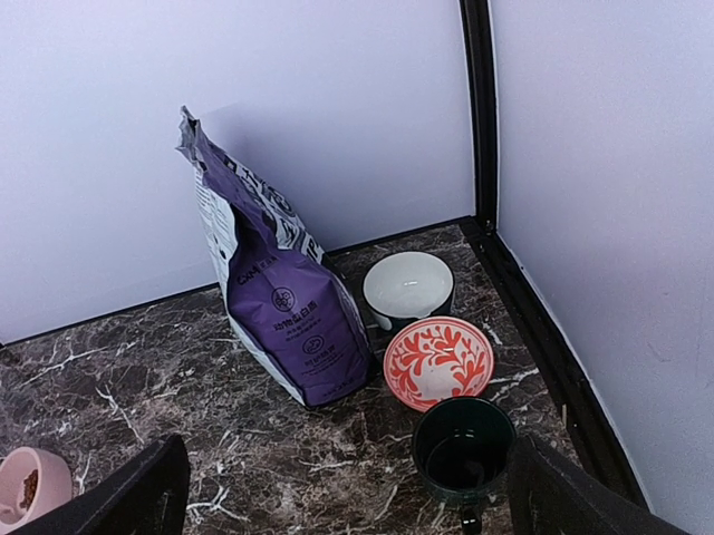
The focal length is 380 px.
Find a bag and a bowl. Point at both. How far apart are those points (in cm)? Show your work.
Bag: pixel (293, 314), depth ≈ 32.6 cm
Bowl: pixel (440, 357), depth ≈ 42.3 cm
Difference in the image plane ≈ 16.5 cm
Depth difference = 42.3 - 32.6 = 9.7 cm
Straight-line distance = sqrt(difference in the image plane^2 + depth difference^2) = sqrt(16.5^2 + 9.7^2) = 19.1 cm
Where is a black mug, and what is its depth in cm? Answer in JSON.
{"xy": [464, 435], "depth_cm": 32.8}
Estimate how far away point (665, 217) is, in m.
0.233
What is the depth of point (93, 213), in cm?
54.1
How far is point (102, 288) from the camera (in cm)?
63.8
